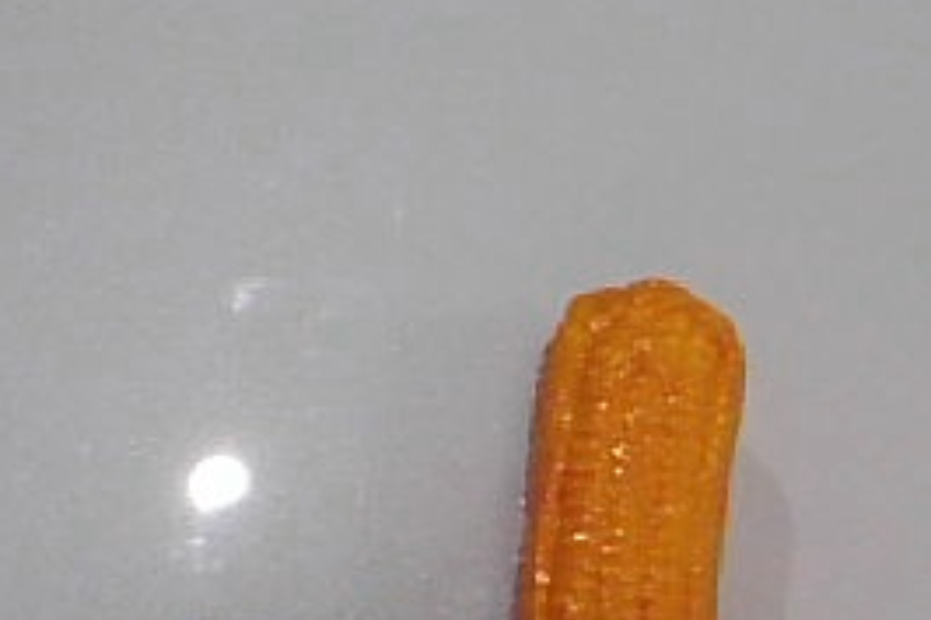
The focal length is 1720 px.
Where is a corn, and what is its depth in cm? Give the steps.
Position in the image: (638, 401)
Endpoints: (518, 593), (716, 616)
Size in the image = √((716 − 518)² + (616 − 593)²) = 199 px
Real size ≈ 4.0 cm
Distance = focal length × real size / size in the image = 1720 × 4.0 / 199 = 34.6 cm
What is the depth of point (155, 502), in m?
0.393
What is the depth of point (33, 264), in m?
0.431
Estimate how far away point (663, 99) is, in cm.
47.7
